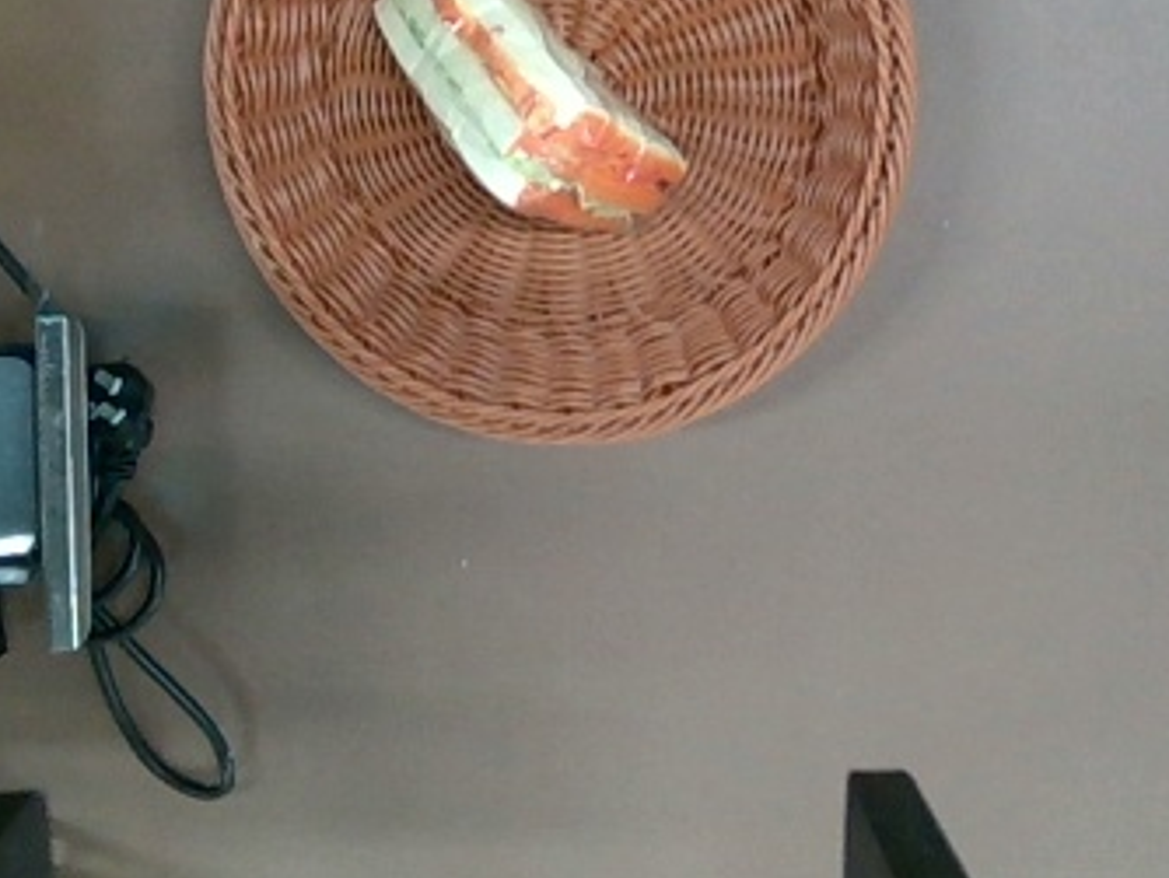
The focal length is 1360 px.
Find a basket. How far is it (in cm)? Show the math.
Position in the image: (330, 239)
Opposite edges: (204, 80), (911, 80)
Size in pixels = 911 - 204 = 707 px
Actual size ~ 29.4 cm
Distance from the camera = focal length * actual size / size in pixels = 1360 * 29.4 / 707 = 56.6 cm
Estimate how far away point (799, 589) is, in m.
0.649
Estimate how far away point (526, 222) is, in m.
0.612
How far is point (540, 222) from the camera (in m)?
0.613
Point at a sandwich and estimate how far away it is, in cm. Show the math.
Position in the image: (526, 89)
Opposite edges: (456, 148), (559, 43)
Size in pixels = sqrt((559 - 456)**2 + (148 - 43)**2) = 147 px
Actual size ~ 5.6 cm
Distance from the camera = focal length * actual size / size in pixels = 1360 * 5.6 / 147 = 51.8 cm
